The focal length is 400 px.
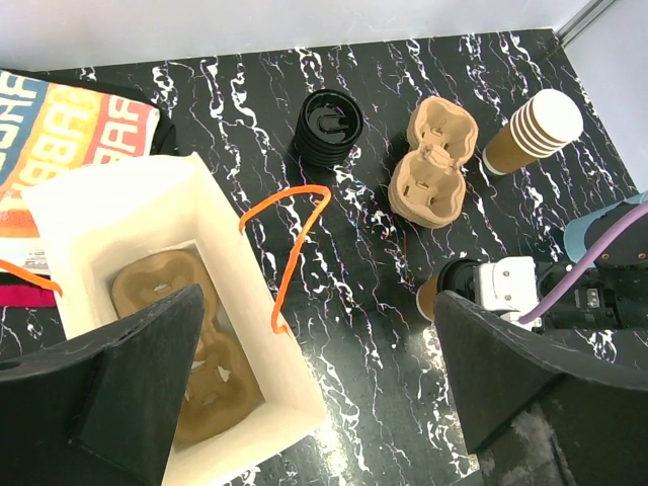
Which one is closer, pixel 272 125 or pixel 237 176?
pixel 237 176

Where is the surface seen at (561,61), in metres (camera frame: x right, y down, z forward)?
(0.509, -0.400, 0.842)

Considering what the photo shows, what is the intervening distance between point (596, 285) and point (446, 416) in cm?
30.3

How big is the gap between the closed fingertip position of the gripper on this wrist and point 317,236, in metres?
0.428

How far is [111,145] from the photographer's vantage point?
0.499 metres

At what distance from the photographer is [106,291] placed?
1.438ft

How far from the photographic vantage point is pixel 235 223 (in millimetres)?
278

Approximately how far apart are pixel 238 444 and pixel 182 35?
539 mm

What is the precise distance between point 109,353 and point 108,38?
23.09 inches

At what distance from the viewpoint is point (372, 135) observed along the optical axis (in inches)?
25.71

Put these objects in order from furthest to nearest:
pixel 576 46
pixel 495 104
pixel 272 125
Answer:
pixel 576 46
pixel 495 104
pixel 272 125

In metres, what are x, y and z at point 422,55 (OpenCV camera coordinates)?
(0.183, -0.359, 0.736)

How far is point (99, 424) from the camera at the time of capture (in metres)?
0.081

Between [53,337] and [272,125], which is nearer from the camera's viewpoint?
[53,337]

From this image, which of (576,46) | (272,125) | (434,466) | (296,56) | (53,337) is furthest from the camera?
(576,46)

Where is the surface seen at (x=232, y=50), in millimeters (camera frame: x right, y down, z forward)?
(-147, -310, 619)

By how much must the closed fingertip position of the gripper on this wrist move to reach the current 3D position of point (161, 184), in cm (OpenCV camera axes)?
(-12.2, -6.6, 14.7)

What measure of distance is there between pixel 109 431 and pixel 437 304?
111 mm

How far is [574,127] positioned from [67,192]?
0.644m

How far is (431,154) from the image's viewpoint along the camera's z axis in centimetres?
58.6

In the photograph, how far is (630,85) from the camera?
31.64 inches

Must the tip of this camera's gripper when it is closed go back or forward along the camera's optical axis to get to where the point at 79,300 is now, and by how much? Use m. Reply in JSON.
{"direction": "forward", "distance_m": 0.107}

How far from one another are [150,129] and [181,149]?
0.055 meters

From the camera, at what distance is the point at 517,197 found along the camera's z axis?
69.9cm

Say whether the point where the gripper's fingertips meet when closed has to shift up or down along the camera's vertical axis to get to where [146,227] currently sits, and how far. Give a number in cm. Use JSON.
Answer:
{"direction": "up", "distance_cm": 3.8}

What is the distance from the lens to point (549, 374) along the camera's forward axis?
0.073 meters
